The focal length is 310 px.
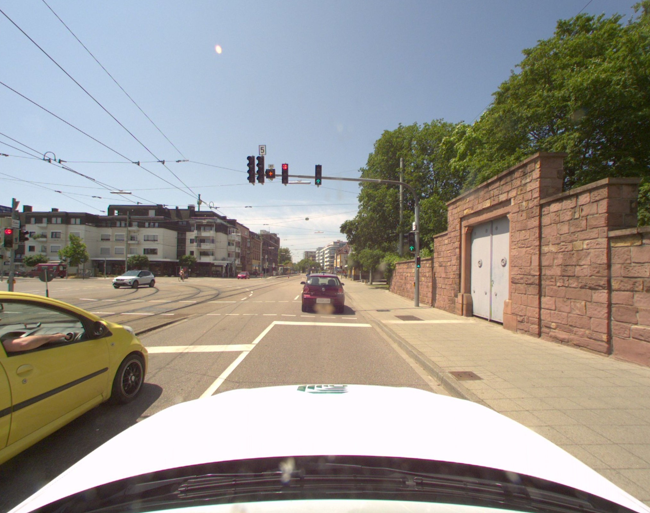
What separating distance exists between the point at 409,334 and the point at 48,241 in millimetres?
76426

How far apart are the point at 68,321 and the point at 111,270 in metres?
72.2

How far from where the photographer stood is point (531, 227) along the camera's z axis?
270 inches

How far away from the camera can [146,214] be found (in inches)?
2623

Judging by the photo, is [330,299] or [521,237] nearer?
[521,237]

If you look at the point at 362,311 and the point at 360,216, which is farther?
the point at 360,216

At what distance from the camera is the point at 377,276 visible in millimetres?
57515

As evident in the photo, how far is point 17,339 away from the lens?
7.65 feet

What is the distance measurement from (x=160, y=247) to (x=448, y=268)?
213 feet

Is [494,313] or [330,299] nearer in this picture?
[494,313]

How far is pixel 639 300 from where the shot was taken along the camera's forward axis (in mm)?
4607

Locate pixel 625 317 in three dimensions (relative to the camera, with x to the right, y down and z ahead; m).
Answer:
(4.56, 0.92, 4.78)

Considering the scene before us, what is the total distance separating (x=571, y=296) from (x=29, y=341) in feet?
25.1

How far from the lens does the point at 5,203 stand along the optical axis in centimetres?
1285

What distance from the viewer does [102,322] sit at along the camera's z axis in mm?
3124

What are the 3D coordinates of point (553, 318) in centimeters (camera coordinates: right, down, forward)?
(452, 123, 622)

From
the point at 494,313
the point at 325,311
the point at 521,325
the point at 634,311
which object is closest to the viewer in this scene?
the point at 634,311

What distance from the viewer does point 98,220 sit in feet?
208

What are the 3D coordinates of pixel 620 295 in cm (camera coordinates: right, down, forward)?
(456, 61, 488)

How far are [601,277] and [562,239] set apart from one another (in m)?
1.07

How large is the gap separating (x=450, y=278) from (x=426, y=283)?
2887mm

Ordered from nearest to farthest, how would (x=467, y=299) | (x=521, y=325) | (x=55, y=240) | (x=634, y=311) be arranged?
(x=634, y=311), (x=521, y=325), (x=467, y=299), (x=55, y=240)

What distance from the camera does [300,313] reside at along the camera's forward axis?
11.1 meters
